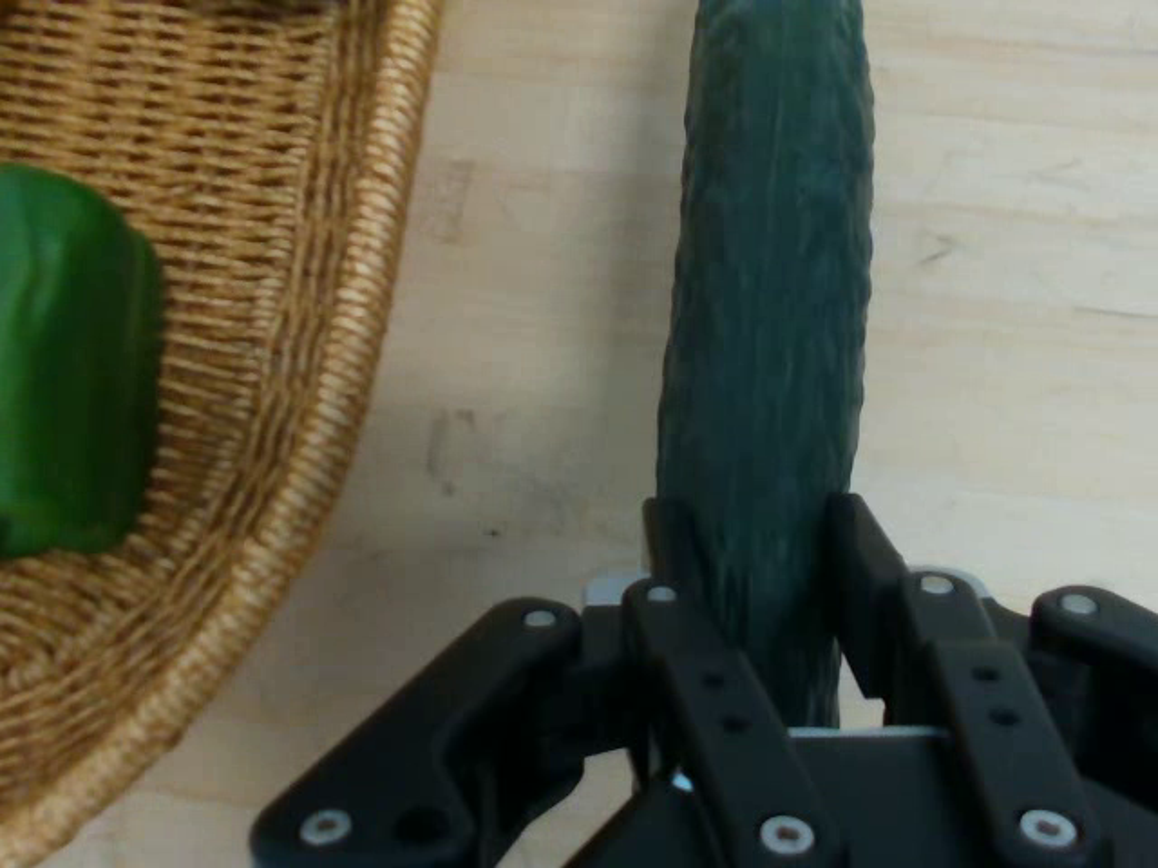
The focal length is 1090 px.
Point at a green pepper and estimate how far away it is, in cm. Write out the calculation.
Position in the image: (62, 362)
Edges: (82, 185), (82, 552)
Size in the image = 552 - 185 = 367 px
Real size: about 8.0 cm
Distance from the camera = focal length * real size / size in the image = 1090 * 8.0 / 367 = 23.8 cm
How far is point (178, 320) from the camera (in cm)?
28.1
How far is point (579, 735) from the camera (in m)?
0.146
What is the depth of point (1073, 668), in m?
0.144
